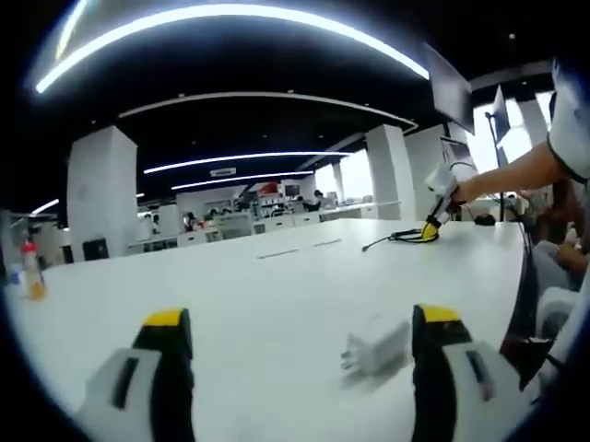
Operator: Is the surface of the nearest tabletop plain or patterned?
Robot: plain
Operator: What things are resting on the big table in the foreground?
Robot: a white plug adapter, a bottle, a black cable and thin dark strips
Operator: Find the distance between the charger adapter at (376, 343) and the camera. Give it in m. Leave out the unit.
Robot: 0.11
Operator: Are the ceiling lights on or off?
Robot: on
